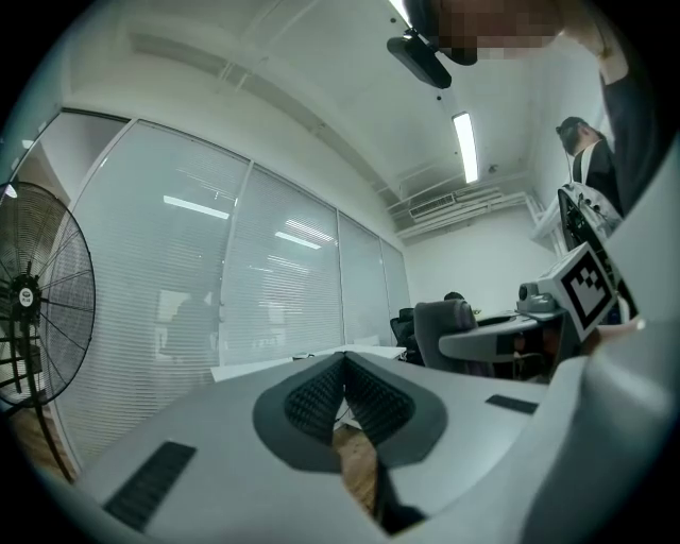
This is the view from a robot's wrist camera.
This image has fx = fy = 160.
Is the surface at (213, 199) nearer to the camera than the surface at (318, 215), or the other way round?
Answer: the surface at (213, 199)
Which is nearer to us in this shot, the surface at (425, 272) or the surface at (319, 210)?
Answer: the surface at (319, 210)
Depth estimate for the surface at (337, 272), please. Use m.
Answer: about 1.56 metres
